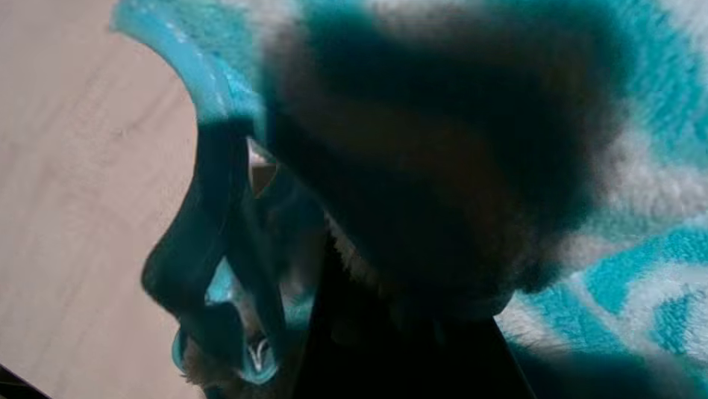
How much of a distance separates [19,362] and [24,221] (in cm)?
5.4

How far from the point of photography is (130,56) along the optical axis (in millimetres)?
165

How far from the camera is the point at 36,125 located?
17.0 cm

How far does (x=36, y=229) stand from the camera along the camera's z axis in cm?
17.3

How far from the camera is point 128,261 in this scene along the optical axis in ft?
0.568

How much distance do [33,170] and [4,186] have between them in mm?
13

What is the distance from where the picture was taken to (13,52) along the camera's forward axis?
0.552 ft

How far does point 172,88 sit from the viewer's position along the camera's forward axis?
6.55 inches

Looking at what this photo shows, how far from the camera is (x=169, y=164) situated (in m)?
0.169

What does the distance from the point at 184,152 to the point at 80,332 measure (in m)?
0.079

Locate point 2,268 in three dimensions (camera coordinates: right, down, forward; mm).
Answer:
(-130, 26, 174)

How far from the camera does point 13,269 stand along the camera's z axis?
6.85 inches

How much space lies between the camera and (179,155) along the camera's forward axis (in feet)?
0.552

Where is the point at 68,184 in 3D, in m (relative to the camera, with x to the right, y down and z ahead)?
(-0.103, -0.005, 0.171)

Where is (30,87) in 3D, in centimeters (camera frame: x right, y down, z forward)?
(-11.5, -3.9, 16.9)
